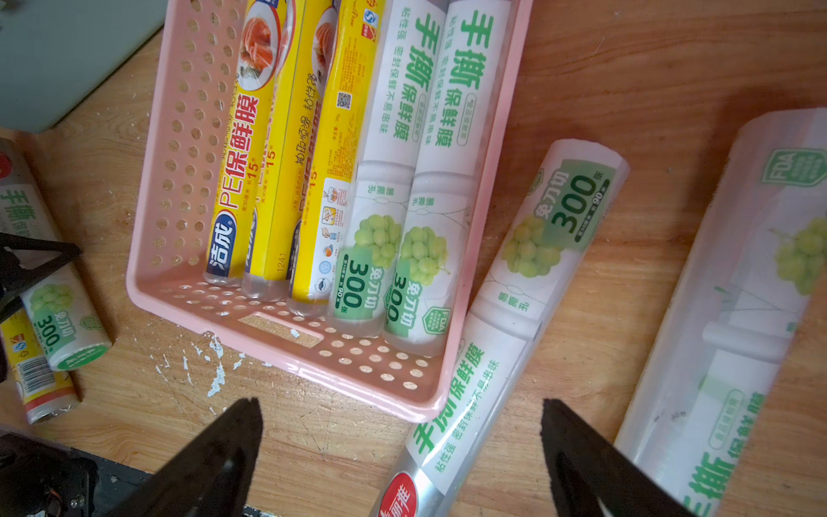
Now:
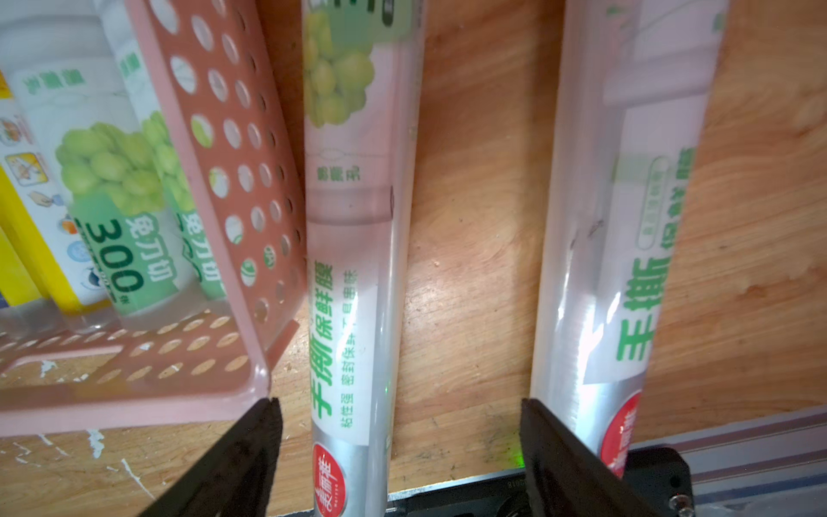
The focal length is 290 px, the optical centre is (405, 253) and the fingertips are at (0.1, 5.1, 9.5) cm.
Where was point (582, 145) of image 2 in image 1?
[679, 354]
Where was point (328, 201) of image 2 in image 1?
[500, 314]
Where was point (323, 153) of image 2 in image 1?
[509, 286]
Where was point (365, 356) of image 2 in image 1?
[476, 423]
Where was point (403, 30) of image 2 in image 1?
[582, 245]
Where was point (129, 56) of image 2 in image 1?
[429, 198]
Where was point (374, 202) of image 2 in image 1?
[528, 327]
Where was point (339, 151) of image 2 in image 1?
[520, 290]
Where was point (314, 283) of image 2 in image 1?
[463, 356]
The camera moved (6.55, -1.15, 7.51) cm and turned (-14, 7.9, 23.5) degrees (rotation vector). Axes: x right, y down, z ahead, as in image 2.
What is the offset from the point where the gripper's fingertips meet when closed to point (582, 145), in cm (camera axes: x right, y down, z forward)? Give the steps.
In image 1: (679, 354)
Lens distortion: small, but non-square pixels can throw off triangulation
Estimated depth ≈ 11.1 cm
Right of the camera ≈ 6.8 cm
Down from the camera ≈ -3.9 cm
Offset = (right, down, depth) − fingertips = (6.8, -3.9, 11.1) − (0.1, 5.1, 9.5) = (6.7, -9.0, 1.6) cm
Between the fingers? no
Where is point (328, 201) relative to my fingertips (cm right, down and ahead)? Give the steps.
In image 1: (500, 314)
Lens distortion: small
With the camera's turn undone = (500, 314) rotated by (14, -7.9, -23.5) degrees = (459, 210)
Disparity in x = 459 − 328 = 131 px
Pixels from centre = 459 − 405 = 54 px
Depth = (focal length × move right − pixels from centre × move ahead) / disparity = (290 × 6.55 − 54 × 7.51) / 131 = (1899.5 − 405.54) / 131 = 1493.96 / 131 = 11.4 cm
Right of the camera = (x − centre x) × depth / focal length = (328 − 405) × 11.4 / 290 = -3.0 cm
Down from the camera = (y − centre y) × depth / focal length = (201 − 253) × 11.4 / 290 = -2.0 cm
Offset = (right, down, depth) − fingertips = (-3.0, -2.0, 11.4) − (0.1, 5.1, 9.5) = (-3.1, -7.1, 1.9) cm
Between the fingers? no
